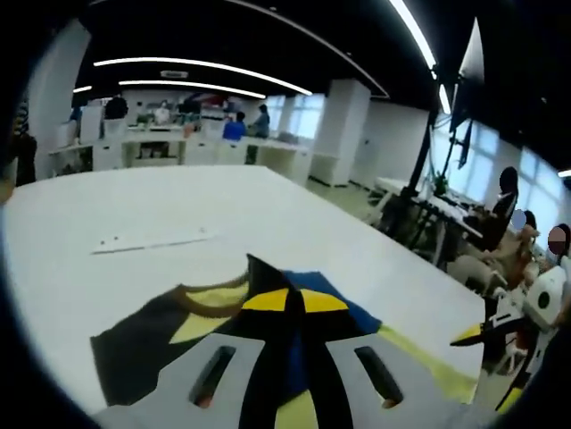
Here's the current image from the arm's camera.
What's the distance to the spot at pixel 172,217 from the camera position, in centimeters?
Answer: 37.6
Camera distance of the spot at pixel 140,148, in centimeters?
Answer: 318.9
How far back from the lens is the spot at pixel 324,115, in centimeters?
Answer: 409.3
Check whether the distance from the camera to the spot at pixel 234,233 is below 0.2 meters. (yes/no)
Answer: no
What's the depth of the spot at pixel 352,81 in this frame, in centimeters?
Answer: 342.0
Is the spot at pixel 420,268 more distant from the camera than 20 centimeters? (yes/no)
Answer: yes
